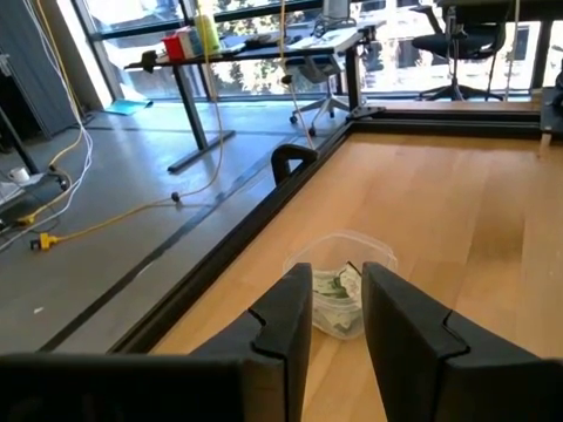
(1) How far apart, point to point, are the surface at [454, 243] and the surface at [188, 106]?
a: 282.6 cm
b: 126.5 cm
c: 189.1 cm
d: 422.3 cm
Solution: a
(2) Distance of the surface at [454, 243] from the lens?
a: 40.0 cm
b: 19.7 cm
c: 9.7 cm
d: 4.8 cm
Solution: a
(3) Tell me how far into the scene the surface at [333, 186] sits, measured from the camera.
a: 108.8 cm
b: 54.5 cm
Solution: b
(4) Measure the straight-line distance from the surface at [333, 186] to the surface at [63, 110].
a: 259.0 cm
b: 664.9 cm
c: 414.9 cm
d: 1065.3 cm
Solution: c
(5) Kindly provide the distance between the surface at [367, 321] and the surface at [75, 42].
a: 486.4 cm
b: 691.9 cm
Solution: a
